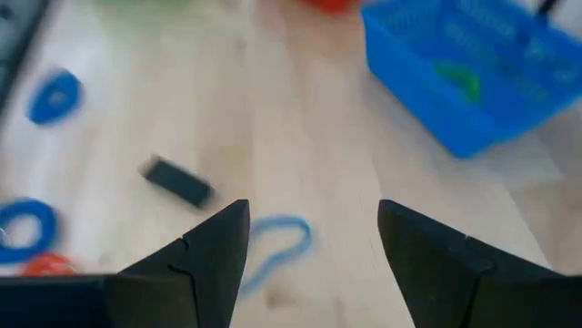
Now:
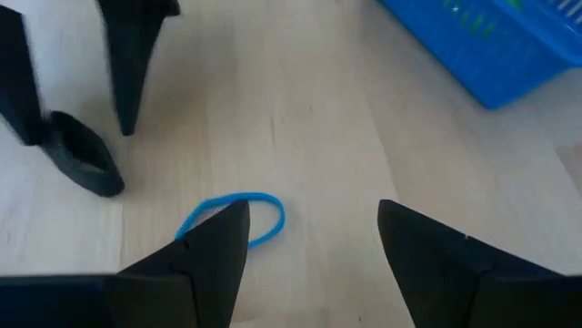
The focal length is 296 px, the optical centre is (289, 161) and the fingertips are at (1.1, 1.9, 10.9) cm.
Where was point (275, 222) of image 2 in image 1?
[302, 239]
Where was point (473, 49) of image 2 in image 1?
[442, 116]
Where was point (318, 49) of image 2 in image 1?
[332, 111]
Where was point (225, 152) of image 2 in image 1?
[265, 187]
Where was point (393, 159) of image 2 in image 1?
[387, 193]
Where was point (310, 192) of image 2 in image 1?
[327, 217]
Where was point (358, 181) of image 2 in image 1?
[363, 209]
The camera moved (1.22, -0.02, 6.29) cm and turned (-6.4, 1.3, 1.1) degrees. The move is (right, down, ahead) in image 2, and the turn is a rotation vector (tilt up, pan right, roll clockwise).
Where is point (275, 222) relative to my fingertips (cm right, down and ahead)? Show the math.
In image 1: (302, 239)
Lens distortion: small
Without the rotation = (302, 239) rotated by (6.4, -1.3, -1.1) degrees = (296, 204)
Disparity in x = 296 − 275 = 21 px
Pixels from centre = 296 − 289 = 7 px
Depth = (focal length × move right − pixels from centre × move ahead) / disparity = (296 × 1.22 − 7 × 6.29) / 21 = (361.12 − 44.03) / 21 = 317.09 / 21 = 15.1 cm
Right of the camera = (x − centre x) × depth / focal length = (275 − 289) × 15.1 / 296 = -0.7 cm
Down from the camera = (y − centre y) × depth / focal length = (222 − 161) × 15.1 / 296 = 3.1 cm
From the fingertips = (right, down, depth) − fingertips = (-0.7, 3.1, 15.1) − (1.1, 1.9, 10.9) = (-1.8, 1.2, 4.2) cm
Between the fingers? no
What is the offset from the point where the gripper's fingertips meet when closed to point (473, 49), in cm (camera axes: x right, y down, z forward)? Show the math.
In image 1: (442, 116)
Lens distortion: small
Without the rotation = (442, 116) rotated by (6.4, -1.3, -1.1) degrees = (436, 79)
Disparity in x = 436 − 473 = -37 px
Pixels from centre = 436 − 289 = 147 px
Depth = (focal length × move right − pixels from centre × move ahead) / disparity = (296 × 1.22 − 147 × 6.29) / (-37) = (361.12 − 924.63) / (-37) = -563.51 / (-37) = 15.2 cm
Right of the camera = (x − centre x) × depth / focal length = (473 − 289) × 15.2 / 296 = 9.4 cm
Down from the camera = (y − centre y) × depth / focal length = (49 − 161) × 15.2 / 296 = -5.8 cm
From the fingertips = (right, down, depth) − fingertips = (9.4, -5.8, 15.2) − (1.1, 1.9, 10.9) = (8.3, -7.7, 4.3) cm
Between the fingers? no
